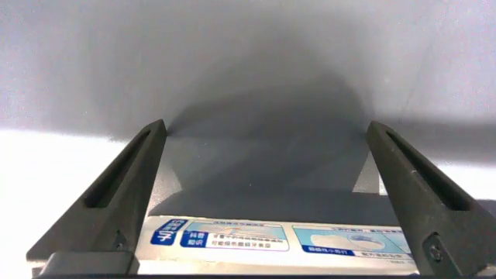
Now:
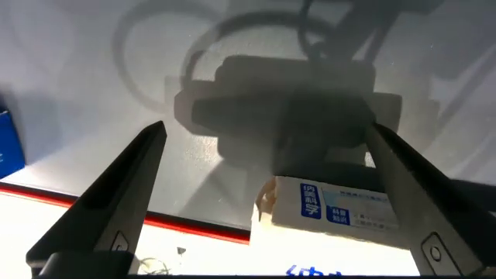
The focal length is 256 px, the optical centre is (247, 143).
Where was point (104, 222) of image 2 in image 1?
on the gripper
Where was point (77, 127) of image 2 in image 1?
out of view
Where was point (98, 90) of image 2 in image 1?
out of view
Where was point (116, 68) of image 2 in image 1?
out of view
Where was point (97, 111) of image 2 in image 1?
out of view
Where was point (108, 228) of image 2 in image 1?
on the gripper
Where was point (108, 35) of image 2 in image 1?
out of view
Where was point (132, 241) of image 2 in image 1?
on the gripper
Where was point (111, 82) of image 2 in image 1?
out of view
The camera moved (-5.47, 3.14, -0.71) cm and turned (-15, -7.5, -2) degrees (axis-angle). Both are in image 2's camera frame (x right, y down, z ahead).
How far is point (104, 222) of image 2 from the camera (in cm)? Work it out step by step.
In image 1: it moves with the camera, so can't triangulate
Depth: about 7.2 cm
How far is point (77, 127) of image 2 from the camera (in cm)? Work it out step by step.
In image 1: out of view, so can't triangulate
Depth: about 17.0 cm
